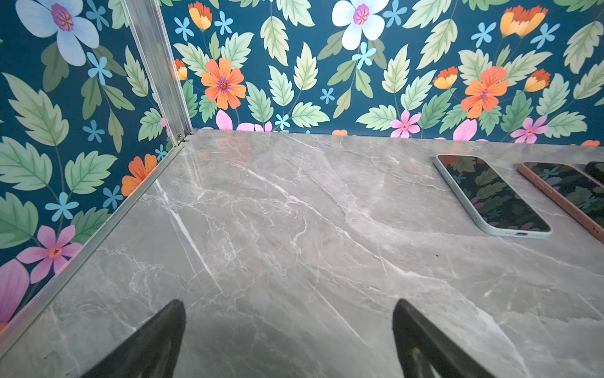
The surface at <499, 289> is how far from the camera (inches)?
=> 7.9 in.
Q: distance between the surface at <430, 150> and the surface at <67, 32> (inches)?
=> 22.7 in.
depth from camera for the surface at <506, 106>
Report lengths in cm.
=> 39.6 cm.
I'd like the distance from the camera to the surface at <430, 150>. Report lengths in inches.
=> 15.9 in.
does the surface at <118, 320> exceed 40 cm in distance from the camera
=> No.
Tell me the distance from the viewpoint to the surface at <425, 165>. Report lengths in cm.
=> 35.9 cm.
